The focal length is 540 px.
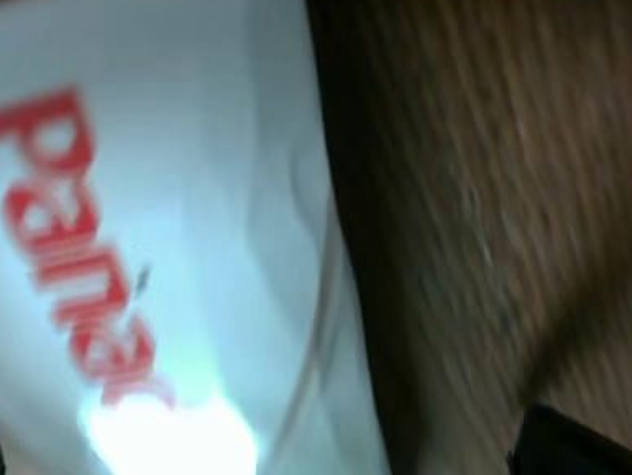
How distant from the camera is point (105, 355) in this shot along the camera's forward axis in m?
0.05

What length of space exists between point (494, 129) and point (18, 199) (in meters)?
0.06

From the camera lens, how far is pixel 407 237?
87 mm

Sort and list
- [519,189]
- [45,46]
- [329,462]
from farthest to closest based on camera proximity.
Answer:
1. [519,189]
2. [329,462]
3. [45,46]

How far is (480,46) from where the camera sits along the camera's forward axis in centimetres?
7.3

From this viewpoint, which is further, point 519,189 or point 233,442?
point 519,189

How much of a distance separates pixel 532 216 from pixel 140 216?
6.3 centimetres

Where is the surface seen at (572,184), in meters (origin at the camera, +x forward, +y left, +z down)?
(0.084, -0.038, -0.008)

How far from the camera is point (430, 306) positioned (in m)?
0.09

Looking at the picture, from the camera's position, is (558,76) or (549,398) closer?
(558,76)

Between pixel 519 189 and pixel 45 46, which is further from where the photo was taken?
pixel 519 189

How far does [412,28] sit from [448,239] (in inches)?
1.30

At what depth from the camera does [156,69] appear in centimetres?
4.3

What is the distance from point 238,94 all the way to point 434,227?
5.0 centimetres

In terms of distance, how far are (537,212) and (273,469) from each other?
55 mm

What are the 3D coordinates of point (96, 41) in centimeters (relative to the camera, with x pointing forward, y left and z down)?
(4.1, 1.8, -1.6)

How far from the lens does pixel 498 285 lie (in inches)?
3.63

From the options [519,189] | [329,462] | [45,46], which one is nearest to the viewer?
[45,46]

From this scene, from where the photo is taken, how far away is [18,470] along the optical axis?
10.9cm

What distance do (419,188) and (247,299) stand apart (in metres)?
0.04

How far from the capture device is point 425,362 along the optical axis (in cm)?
10.0

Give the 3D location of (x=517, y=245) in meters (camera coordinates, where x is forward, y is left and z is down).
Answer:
(0.089, -0.032, 0.001)

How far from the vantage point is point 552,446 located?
87 mm
